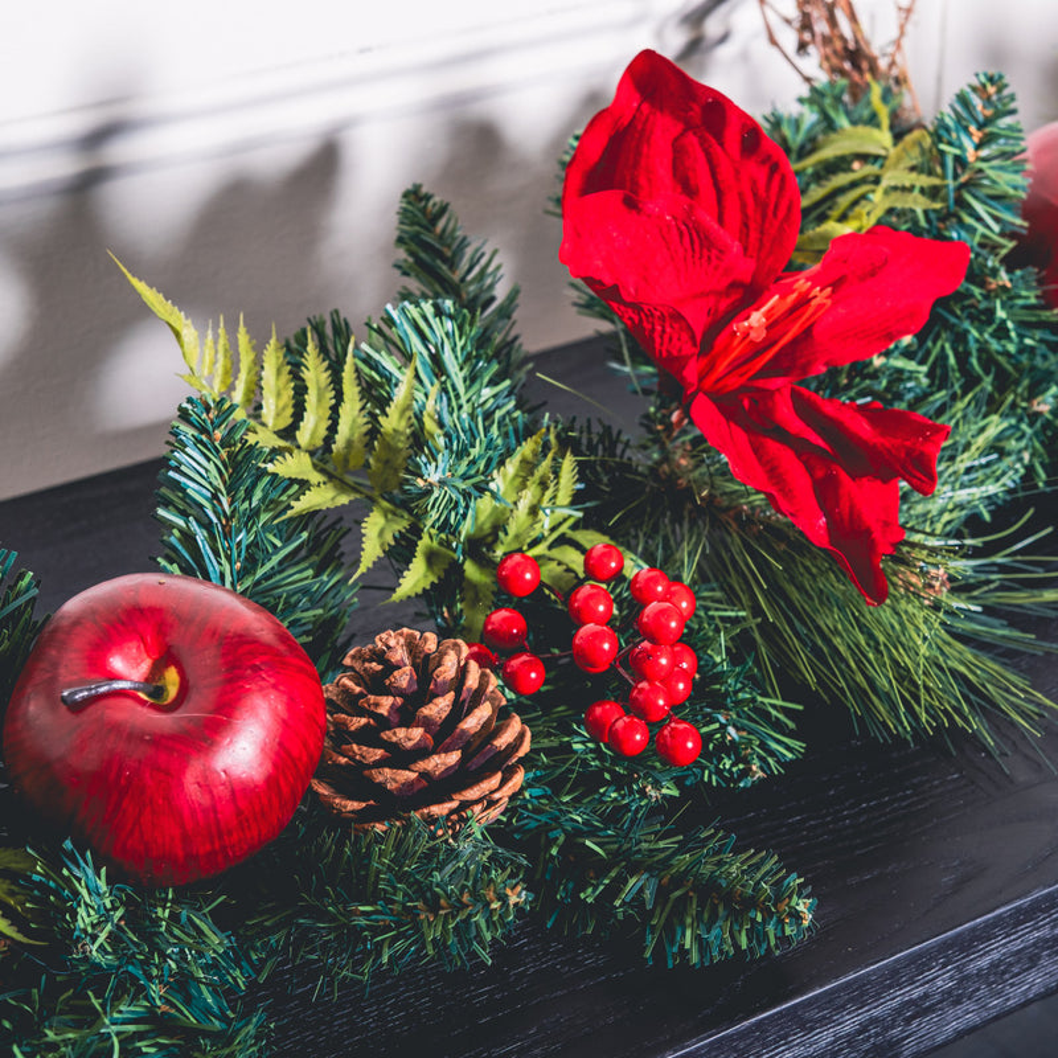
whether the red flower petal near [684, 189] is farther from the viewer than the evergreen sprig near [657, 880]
Yes.

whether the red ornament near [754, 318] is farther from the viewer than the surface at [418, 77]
No.

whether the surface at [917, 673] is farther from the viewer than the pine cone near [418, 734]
Yes.

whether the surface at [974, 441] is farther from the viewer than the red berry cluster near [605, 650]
Yes.

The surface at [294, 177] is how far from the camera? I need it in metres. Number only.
0.570

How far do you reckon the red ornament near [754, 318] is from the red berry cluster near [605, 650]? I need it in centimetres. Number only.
9.6

